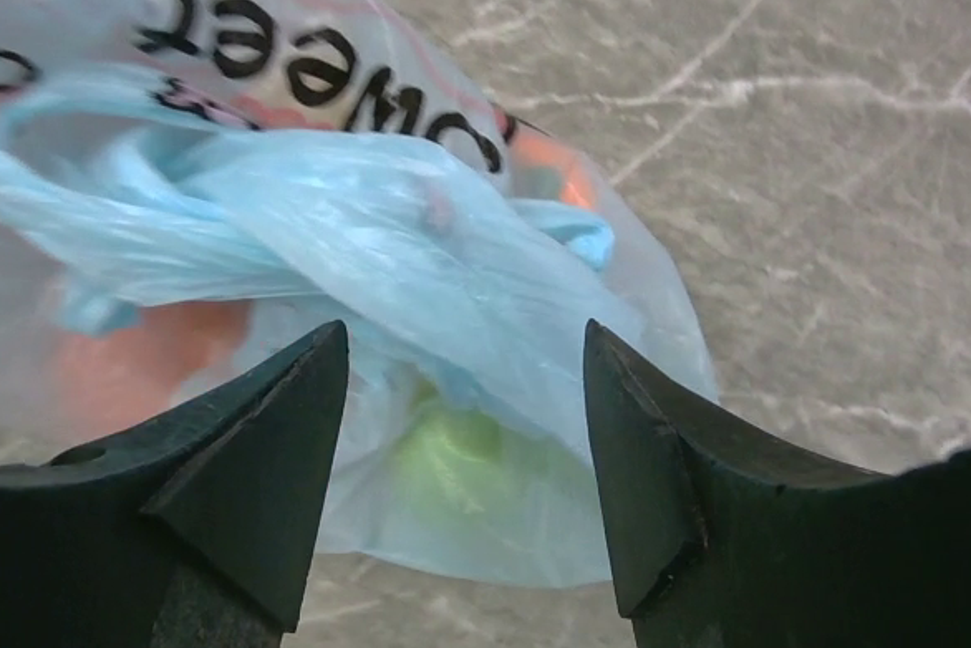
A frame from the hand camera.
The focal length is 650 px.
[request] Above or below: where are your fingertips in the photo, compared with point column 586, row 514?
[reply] above
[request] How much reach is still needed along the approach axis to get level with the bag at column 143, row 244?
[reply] about 2.3 cm
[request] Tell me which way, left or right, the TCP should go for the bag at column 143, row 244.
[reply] left
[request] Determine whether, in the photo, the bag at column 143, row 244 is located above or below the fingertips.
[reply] above
